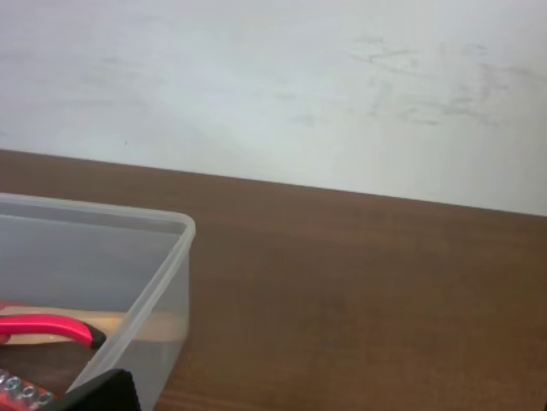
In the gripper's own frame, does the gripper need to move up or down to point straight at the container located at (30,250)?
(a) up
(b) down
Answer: b
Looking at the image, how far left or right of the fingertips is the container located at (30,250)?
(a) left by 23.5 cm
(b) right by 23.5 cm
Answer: a
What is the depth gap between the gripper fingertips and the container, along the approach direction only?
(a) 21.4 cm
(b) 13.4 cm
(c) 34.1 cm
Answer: a
